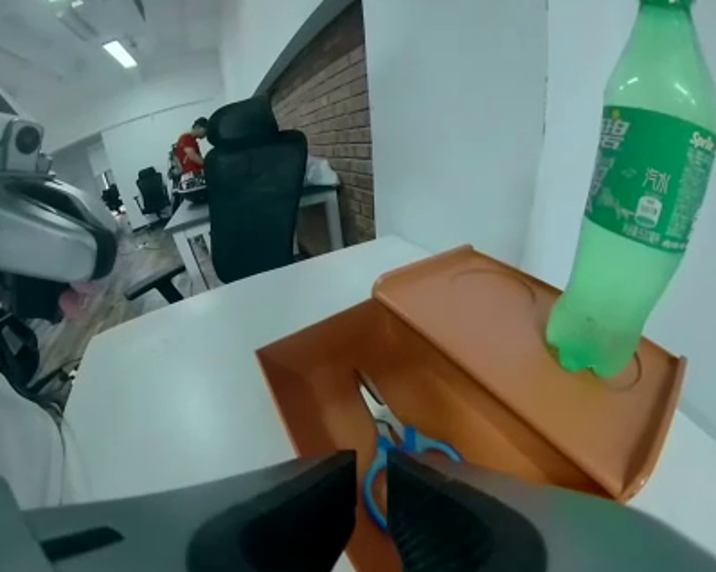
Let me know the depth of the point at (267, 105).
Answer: 719 mm.
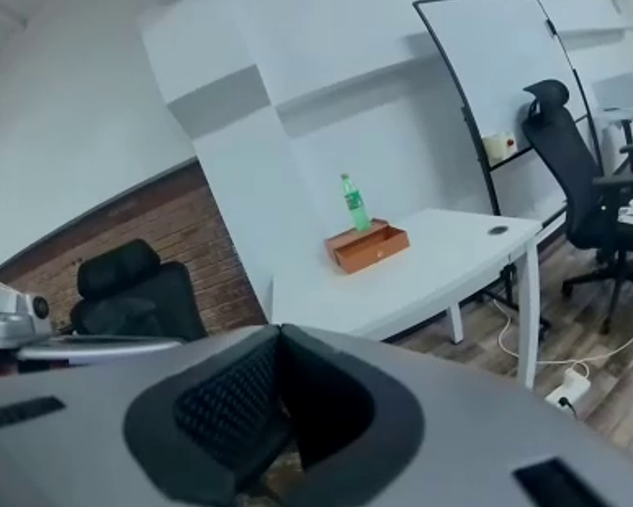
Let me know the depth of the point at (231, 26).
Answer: 704 mm.
